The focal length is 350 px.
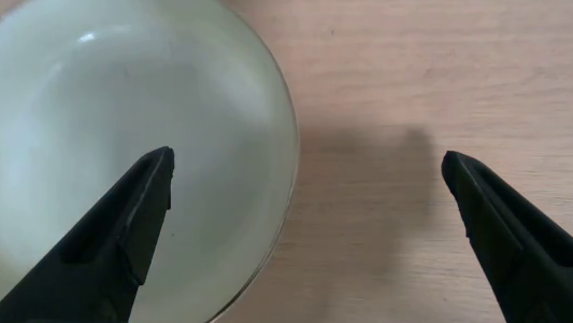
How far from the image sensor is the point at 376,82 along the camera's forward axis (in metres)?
0.141

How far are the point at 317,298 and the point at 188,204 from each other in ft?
0.220

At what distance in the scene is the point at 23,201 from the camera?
0.518 ft

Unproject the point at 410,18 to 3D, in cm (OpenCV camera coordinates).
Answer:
(4.8, -5.6, 13.9)

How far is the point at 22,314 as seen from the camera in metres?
0.063

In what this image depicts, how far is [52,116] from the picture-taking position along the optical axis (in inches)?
6.37

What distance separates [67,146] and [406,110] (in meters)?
0.151

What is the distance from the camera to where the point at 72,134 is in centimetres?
16.2

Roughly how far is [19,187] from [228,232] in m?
0.099

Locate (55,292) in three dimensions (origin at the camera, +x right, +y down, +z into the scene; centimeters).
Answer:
(-4.5, 2.6, 6.8)

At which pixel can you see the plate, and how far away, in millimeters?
(82, 115), 161 millimeters

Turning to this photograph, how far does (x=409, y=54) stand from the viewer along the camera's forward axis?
139 mm

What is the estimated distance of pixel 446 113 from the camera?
0.455 feet

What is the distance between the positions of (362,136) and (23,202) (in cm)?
15.3

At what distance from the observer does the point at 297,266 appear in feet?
0.458
